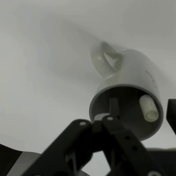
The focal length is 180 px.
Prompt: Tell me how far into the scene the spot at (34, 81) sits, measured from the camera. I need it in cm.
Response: 36.3 centimeters

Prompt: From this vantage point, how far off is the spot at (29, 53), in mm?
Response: 333 millimeters

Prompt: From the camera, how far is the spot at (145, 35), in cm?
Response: 26.2 centimeters

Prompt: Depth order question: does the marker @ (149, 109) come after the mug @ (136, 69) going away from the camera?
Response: no

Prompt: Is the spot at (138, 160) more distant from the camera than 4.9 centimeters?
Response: yes

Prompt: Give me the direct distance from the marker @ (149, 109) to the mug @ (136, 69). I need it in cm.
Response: 5.2 centimeters

